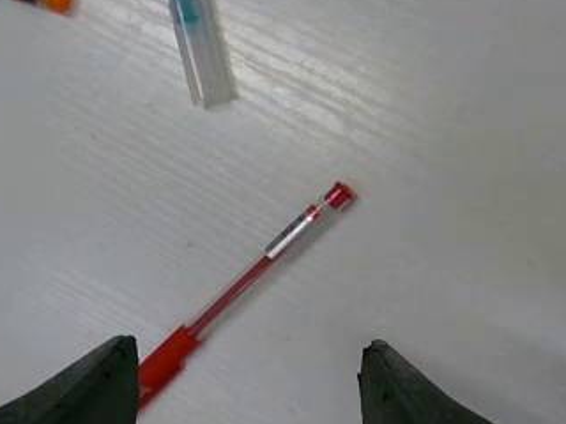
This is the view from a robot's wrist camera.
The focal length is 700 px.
To grasp the red pen at pixel (161, 366), the jaws have to slide left.
The approach-axis offset between the TCP and the red pen at pixel (161, 366) is 0.067 m.
Along the tool axis, the blue pen at pixel (197, 32) sits beyond the tool tip by 0.154 m.
In the left-right direction, the blue pen at pixel (197, 32) is displaced from the claw by 0.024 m left.
